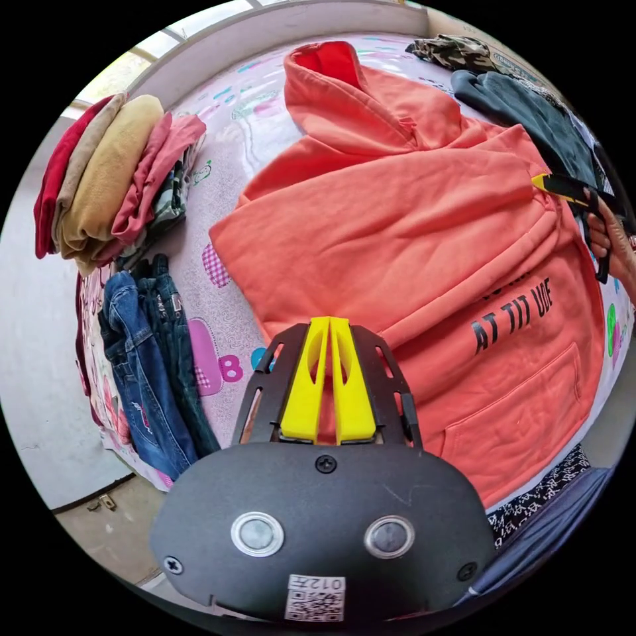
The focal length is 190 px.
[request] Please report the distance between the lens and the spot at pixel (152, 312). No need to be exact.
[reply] From where the picture was taken, the spot at pixel (152, 312) is about 26 centimetres away.
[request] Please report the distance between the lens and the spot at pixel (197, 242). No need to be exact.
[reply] From where the picture was taken, the spot at pixel (197, 242) is about 28 centimetres away.
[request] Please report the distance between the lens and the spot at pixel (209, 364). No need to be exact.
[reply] From where the picture was taken, the spot at pixel (209, 364) is about 28 centimetres away.
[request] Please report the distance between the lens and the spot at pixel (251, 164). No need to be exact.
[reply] From where the picture was taken, the spot at pixel (251, 164) is about 26 centimetres away.
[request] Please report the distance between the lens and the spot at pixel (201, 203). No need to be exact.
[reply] From where the picture was taken, the spot at pixel (201, 203) is about 29 centimetres away.
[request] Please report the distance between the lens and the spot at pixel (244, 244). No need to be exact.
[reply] From where the picture was taken, the spot at pixel (244, 244) is about 19 centimetres away.
